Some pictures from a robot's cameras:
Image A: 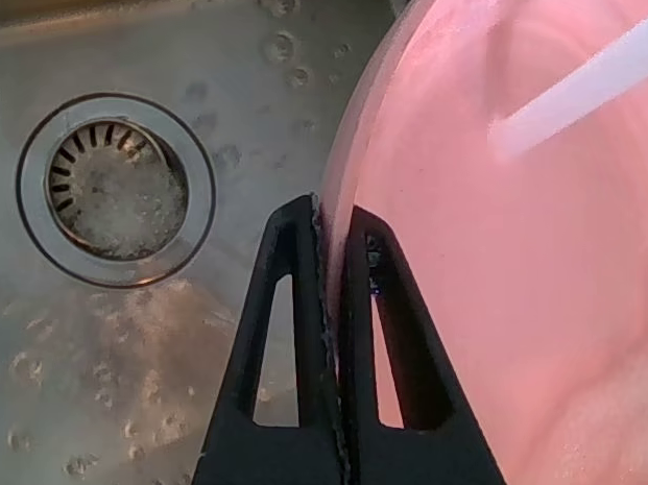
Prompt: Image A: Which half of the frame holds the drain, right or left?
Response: Left.

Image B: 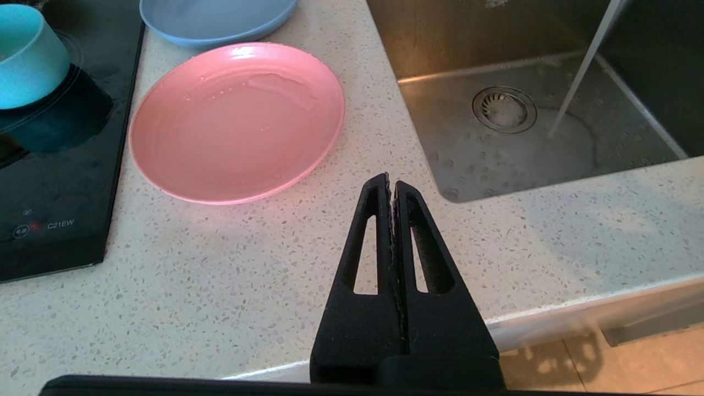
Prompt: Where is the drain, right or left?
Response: Right.

